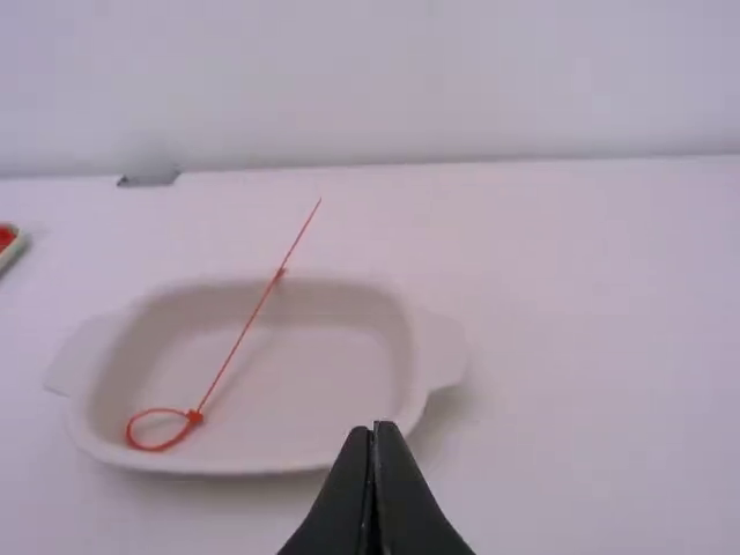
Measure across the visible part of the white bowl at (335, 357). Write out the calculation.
Real span ≈ 22.5 cm
Edge pixels: (67, 395), (466, 355)
Span in pixels = √((466 - 67)² + (395 - 355)²) = 401 px
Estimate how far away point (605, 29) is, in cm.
47.7
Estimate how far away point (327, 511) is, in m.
0.06
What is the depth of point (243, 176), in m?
0.52
